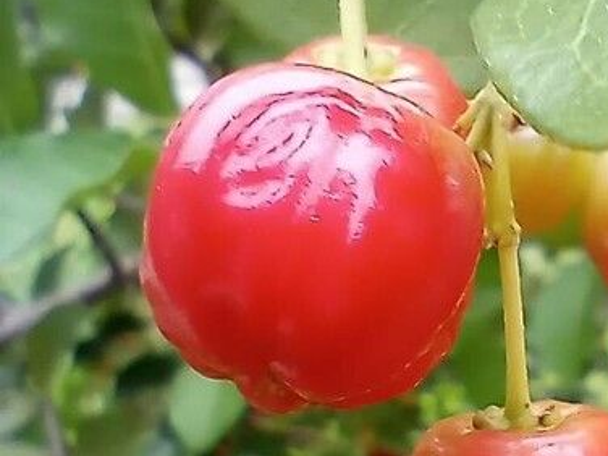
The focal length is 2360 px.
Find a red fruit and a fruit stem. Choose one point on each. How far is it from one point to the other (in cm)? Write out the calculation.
Red fruit: at (311, 236), depth ≈ 15.2 cm
Fruit stem: at (505, 240), depth ≈ 17.5 cm
Offset in the image plane ≈ 1.3 cm
Depth offset = 17.5 - 15.2 = 2.3 cm
Distance = sqrt(offset in the image plane^2 + depth offset^2) = sqrt(1.3^2 + 2.3^2) = 2.6 cm
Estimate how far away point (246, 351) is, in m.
0.155
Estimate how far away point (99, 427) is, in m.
0.332
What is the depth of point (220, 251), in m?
0.152
